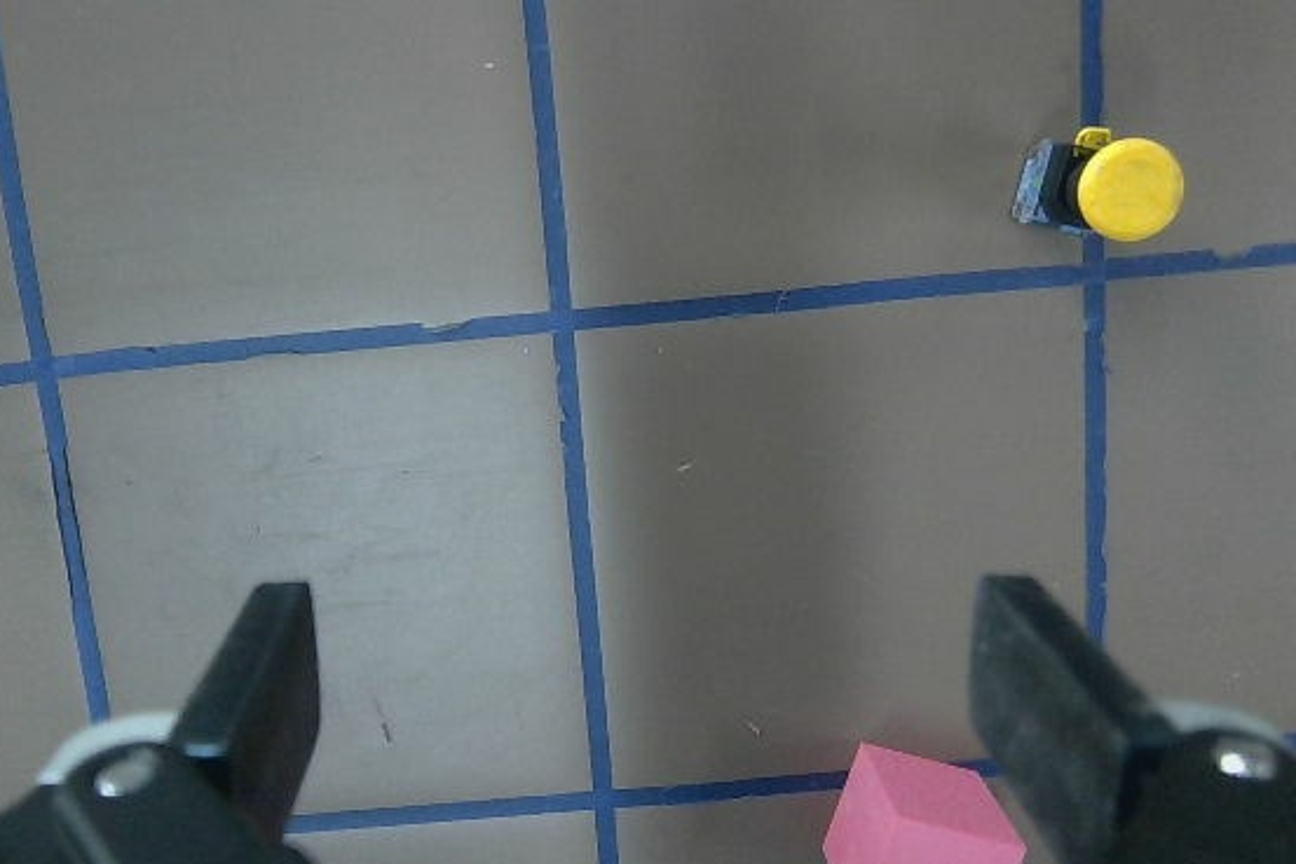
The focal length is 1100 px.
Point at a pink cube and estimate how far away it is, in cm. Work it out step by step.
Location: (917, 830)
Edge pixels: (835, 816), (1019, 862)
Size in the image = √((1019 - 835)² + (862 - 816)²) = 190 px
Real size ≈ 8.3 cm
Depth = focal length × real size / size in the image = 1100 × 8.3 / 190 = 48.1 cm
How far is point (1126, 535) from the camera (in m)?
0.51
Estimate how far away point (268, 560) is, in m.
0.51
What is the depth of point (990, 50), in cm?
47.1
